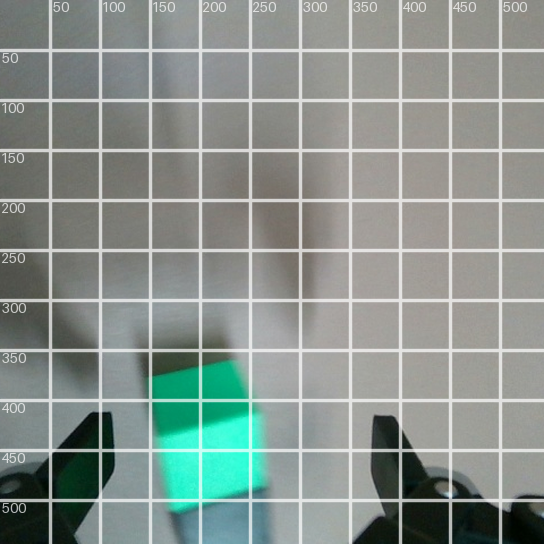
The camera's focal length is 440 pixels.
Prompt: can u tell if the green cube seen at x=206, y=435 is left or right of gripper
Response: Left

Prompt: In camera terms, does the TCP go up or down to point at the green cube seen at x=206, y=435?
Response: Up

